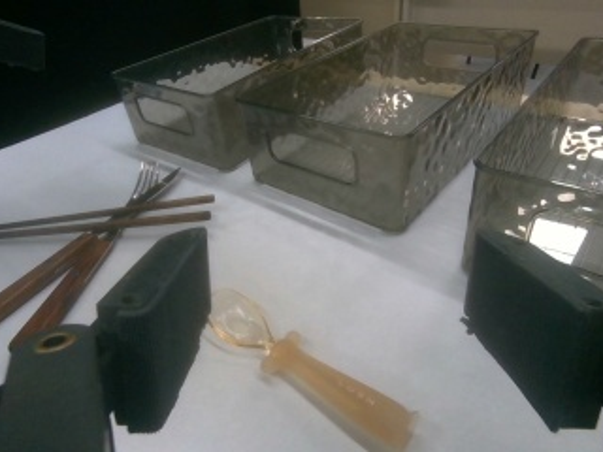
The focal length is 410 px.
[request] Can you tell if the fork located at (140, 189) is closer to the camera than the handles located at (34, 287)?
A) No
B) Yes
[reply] A) No
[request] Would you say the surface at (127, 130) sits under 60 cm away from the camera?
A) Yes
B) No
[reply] A) Yes
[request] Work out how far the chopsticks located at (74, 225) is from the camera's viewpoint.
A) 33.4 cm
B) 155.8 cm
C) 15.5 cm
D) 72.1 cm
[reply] A) 33.4 cm
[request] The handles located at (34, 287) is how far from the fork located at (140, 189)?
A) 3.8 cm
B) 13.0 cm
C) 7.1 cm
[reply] B) 13.0 cm
